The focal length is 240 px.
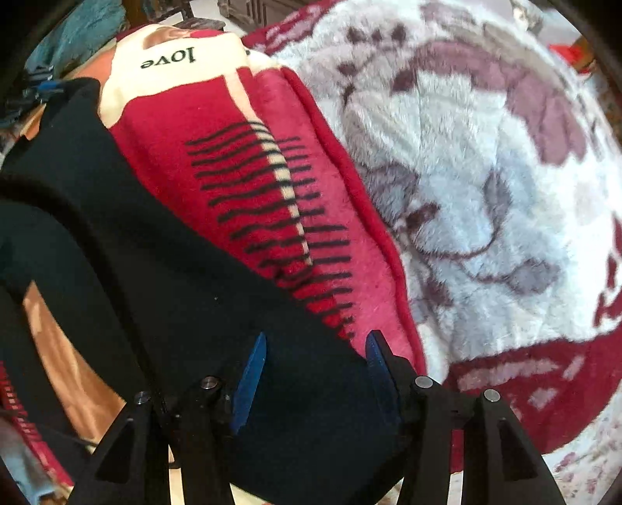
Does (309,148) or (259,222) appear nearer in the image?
(259,222)

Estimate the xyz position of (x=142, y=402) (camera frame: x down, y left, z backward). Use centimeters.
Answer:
(4.5, 6.0, -6.0)

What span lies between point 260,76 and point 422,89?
11.7 cm

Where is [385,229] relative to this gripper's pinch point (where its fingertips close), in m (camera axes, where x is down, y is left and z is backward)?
(-0.064, -0.043, -0.010)

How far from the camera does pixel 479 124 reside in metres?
0.087

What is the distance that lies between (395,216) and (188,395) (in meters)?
0.140

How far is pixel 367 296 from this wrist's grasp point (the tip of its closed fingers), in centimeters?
3.9

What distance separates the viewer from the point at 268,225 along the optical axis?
0.113m

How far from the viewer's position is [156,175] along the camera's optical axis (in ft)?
0.348

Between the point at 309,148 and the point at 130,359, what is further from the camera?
the point at 309,148

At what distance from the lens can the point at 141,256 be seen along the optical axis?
10.9 cm

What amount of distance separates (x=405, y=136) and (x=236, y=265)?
0.121 meters

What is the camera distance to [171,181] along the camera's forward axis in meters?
0.105

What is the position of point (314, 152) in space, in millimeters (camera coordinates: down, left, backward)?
(-77, -1, -136)

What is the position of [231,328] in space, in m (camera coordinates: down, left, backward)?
(0.027, 0.041, -0.115)

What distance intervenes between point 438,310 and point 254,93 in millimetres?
192

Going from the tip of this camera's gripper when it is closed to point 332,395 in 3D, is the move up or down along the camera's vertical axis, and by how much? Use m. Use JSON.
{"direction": "down", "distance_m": 0.031}

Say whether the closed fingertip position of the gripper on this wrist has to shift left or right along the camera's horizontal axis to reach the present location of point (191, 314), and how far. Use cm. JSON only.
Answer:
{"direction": "left", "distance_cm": 6.4}

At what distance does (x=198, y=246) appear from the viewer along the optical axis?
0.116 metres

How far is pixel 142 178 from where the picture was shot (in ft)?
0.359

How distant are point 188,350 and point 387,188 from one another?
145 millimetres

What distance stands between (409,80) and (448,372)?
0.636 feet

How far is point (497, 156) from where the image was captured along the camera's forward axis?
3.42 inches

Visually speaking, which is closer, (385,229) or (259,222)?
(259,222)

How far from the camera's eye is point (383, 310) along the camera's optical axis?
0.138m
